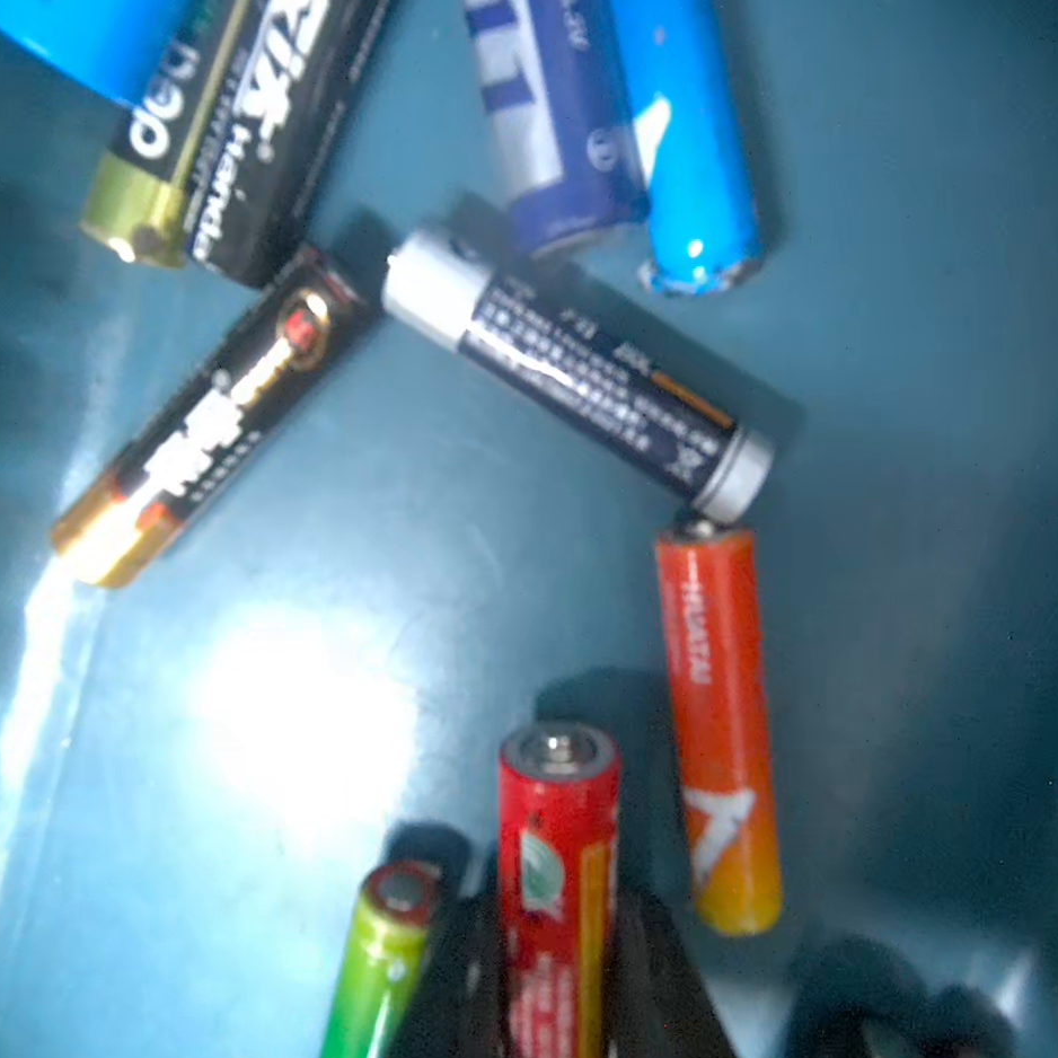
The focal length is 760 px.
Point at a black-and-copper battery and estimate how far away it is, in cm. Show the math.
Position in the image: (294, 333)
Endpoints: (77, 576), (344, 280)
Size in the image = sqrt((344 - 77)^2 + (576 - 280)^2) = 399 px
Physical size ≈ 4.3 cm
Depth = focal length * physical size / size in the image = 760 * 4.3 / 399 = 8.2 cm
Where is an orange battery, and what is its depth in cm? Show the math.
Position in the image: (708, 558)
Endpoints: (703, 521), (737, 935)
Size in the image = sqrt((737 - 703)^2 + (935 - 521)^2) = 415 px
Physical size ≈ 4.5 cm
Depth = focal length * physical size / size in the image = 760 * 4.5 / 415 = 8.2 cm
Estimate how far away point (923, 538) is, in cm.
8.4
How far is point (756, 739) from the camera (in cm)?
8.3
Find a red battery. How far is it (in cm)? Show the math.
Position in the image: (557, 760)
Endpoints: (506, 950), (606, 951)
Size in the image = sqrt((606 - 506)^2 + (951 - 950)^2) = 100 px
Physical size ≈ 1.0 cm
Depth = focal length * physical size / size in the image = 760 * 1.0 / 100 = 7.6 cm
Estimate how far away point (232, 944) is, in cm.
9.9
